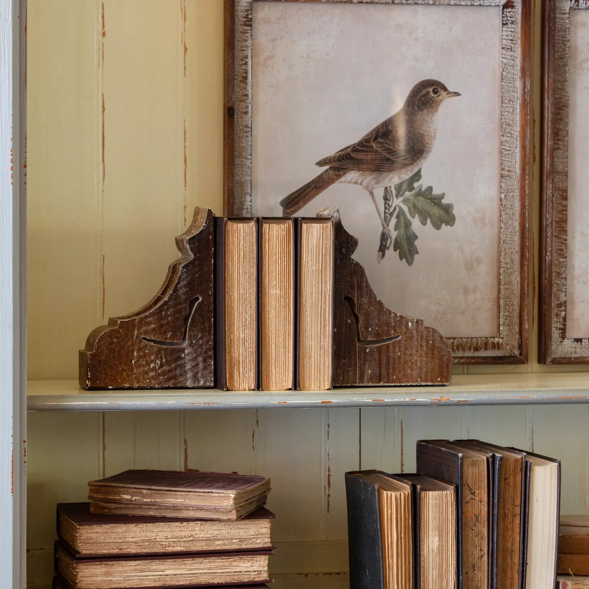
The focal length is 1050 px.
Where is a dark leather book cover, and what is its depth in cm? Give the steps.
Pixel: (99, 519)
Opposite edges: (57, 514), (274, 517)
Size in the image = √((274 - 57)² + (517 - 514)²) = 217 px
Real size ≈ 23.9 cm
Depth = focal length · real size / size in the image = 1050 · 23.9 / 217 = 115.6 cm
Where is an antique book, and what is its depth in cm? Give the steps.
Pixel: (157, 533)
Opposite edges: (57, 529), (269, 534)
Size in the image = √((269 - 57)² + (534 - 529)²) = 212 px
Real size ≈ 22.9 cm
Depth = focal length · real size / size in the image = 1050 · 22.9 / 212 = 113.4 cm
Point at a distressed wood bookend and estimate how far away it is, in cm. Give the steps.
Pixel: (162, 327)
Opposite edges: (120, 387), (214, 216)
Size in the image = √((214 - 120)² + (387 - 216)²) = 195 px
Real size ≈ 21.7 cm
Depth = focal length · real size / size in the image = 1050 · 21.7 / 195 = 116.8 cm
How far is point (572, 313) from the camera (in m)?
1.40
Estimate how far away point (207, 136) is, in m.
1.35
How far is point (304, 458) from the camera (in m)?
1.38
